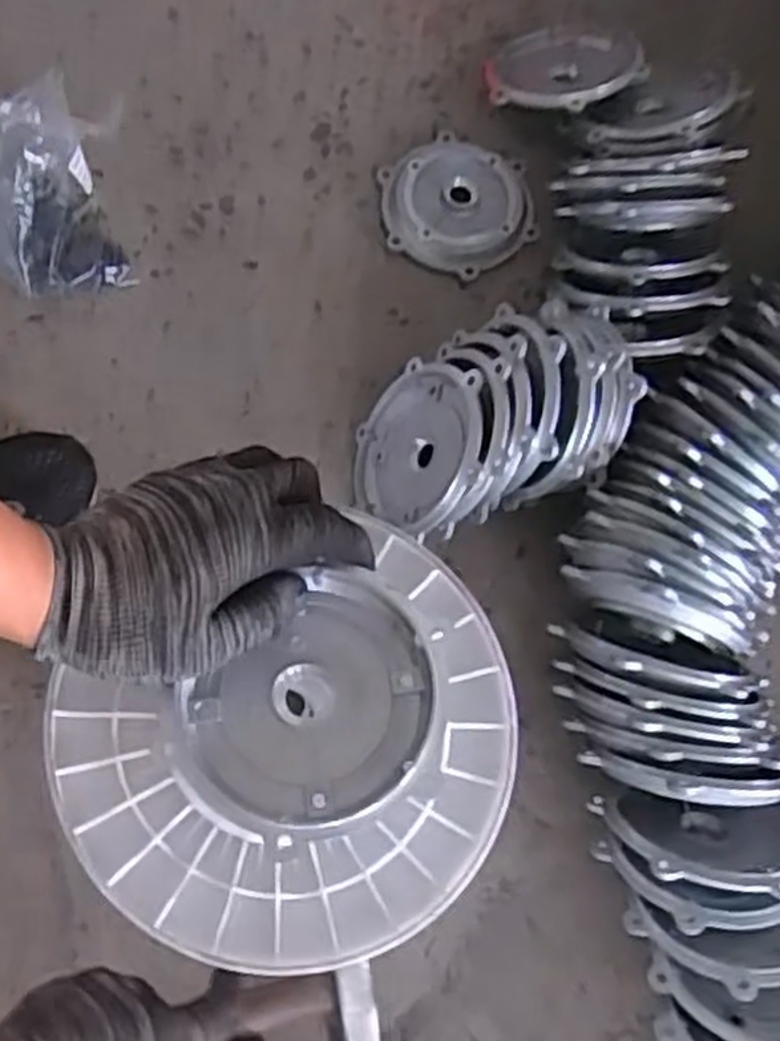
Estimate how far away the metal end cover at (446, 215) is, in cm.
76.3
